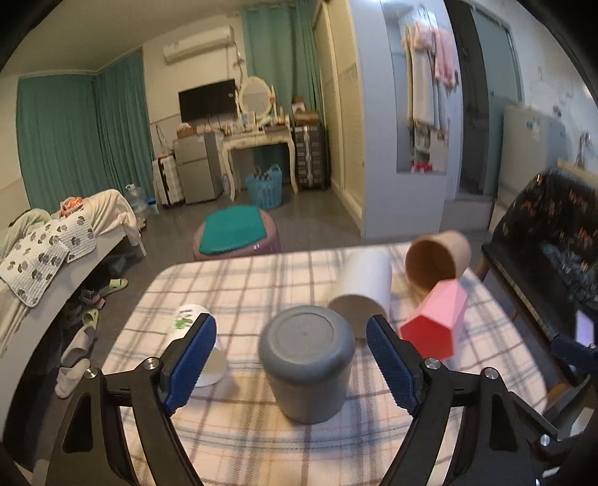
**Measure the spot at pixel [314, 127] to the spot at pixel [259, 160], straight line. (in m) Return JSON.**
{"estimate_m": 0.74}

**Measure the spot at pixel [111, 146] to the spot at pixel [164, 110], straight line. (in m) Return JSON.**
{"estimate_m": 1.12}

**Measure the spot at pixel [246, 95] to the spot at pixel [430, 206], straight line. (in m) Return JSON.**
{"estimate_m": 2.25}

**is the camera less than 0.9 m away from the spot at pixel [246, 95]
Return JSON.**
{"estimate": false}

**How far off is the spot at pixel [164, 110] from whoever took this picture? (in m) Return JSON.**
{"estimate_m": 2.23}

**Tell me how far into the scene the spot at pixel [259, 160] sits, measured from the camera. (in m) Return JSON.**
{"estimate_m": 2.46}

